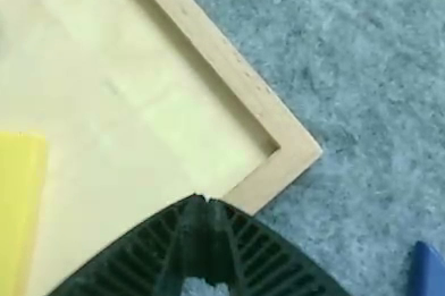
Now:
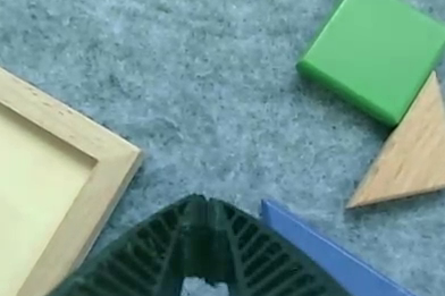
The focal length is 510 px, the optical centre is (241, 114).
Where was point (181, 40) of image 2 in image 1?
[382, 58]
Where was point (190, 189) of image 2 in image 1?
[348, 205]
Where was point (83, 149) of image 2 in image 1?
[270, 131]
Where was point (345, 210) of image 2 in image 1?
out of view
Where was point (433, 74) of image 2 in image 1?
out of view
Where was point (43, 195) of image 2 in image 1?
[209, 159]
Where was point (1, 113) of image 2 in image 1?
[193, 66]
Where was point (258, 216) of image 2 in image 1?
[406, 255]
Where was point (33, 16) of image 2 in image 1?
out of view
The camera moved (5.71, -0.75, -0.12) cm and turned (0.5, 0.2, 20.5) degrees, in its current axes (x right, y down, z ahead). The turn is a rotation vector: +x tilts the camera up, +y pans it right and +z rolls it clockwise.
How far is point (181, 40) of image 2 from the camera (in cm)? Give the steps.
In image 1: (382, 58)
Lens distortion: small
Without the rotation = (382, 58) rotated by (-0.5, -0.2, -20.5) degrees = (352, 17)
Shift in x = 352 - 181 = 171 px
Pixels from centre = 352 - 241 = 111 px
Depth = (focal length × move right - pixels from centre × move ahead) / shift = (510 × 5.71 - 111 × (-0.12)) / 171 = (2912.1 - (-13.32)) / 171 = 2925.42 / 171 = 17.1 cm
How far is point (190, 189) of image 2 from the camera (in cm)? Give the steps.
In image 1: (348, 205)
Lens distortion: small
Without the rotation = (348, 205) rotated by (-0.5, -0.2, -20.5) degrees = (372, 166)
Shift in x = 372 - 190 = 182 px
Pixels from centre = 372 - 241 = 131 px
Depth = (focal length × move right - pixels from centre × move ahead) / shift = (510 × 5.71 - 131 × (-0.12)) / 182 = (2912.1 - (-15.72)) / 182 = 2927.82 / 182 = 16.1 cm
